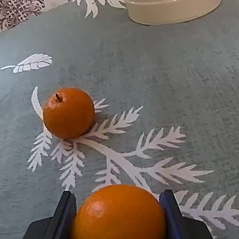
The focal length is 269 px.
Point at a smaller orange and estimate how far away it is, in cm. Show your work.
Position in the image: (68, 117)
Edges: (50, 132), (88, 94)
Apparent span = √((88 - 50)² + (132 - 94)²) = 54 px
Actual span ≈ 4.0 cm
Distance = focal length × actual span / apparent span = 269 × 4.0 / 54 = 19.9 cm
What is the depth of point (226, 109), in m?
0.171
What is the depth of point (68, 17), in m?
0.405
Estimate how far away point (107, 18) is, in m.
0.350
